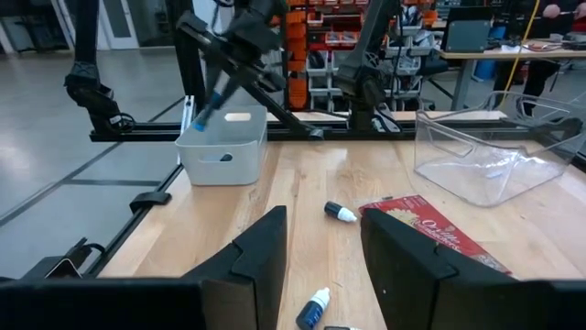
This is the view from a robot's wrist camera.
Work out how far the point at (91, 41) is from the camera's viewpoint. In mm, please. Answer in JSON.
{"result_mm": 608}

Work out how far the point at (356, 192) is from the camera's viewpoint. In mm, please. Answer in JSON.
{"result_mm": 488}

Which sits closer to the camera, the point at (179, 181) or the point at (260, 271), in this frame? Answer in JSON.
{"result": "point at (260, 271)"}

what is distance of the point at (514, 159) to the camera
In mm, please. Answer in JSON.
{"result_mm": 394}

